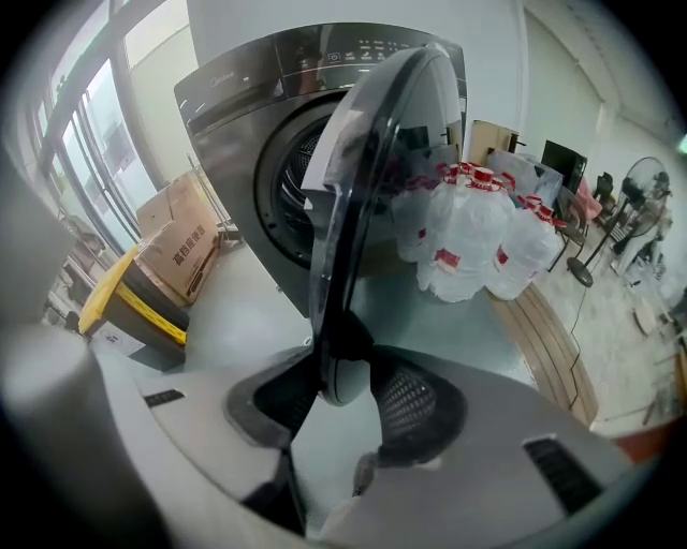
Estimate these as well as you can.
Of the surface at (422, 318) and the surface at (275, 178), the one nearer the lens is the surface at (275, 178).
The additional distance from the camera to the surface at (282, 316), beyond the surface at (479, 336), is 20.8 centimeters.
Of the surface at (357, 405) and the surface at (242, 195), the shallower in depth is the surface at (242, 195).
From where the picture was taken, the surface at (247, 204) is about 31.4 centimeters away.
